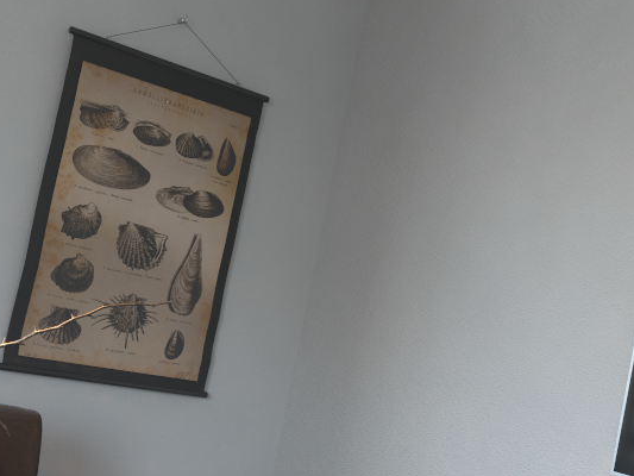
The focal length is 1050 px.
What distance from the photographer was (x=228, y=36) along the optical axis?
3.89m

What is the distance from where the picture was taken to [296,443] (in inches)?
158

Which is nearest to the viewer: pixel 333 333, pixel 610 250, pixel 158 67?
pixel 610 250

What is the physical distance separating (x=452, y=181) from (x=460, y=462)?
96 cm

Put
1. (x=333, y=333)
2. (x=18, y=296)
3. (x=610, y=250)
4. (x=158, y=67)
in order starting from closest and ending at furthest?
(x=610, y=250) → (x=18, y=296) → (x=158, y=67) → (x=333, y=333)

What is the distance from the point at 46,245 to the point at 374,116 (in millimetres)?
1337

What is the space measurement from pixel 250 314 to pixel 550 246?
50.1 inches

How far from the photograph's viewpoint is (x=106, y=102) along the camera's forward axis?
3.57m

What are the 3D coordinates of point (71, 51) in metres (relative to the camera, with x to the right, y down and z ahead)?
(-0.80, -0.60, 3.49)

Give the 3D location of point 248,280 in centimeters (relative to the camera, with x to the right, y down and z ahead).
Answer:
(-26, 16, 398)

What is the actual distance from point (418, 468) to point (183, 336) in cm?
97

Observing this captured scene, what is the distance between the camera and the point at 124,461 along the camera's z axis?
3712mm

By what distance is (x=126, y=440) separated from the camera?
371 centimetres

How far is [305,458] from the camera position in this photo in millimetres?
3944

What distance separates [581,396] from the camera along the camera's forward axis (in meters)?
2.99

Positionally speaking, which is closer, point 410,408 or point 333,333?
point 410,408

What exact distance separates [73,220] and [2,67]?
0.53 meters

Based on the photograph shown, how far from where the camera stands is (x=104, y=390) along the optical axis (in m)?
3.66

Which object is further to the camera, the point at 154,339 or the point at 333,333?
the point at 333,333

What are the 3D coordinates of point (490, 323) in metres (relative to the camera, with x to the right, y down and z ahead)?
(0.55, 0.27, 3.34)

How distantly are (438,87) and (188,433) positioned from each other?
1.55 metres

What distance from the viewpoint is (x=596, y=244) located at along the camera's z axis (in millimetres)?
3068
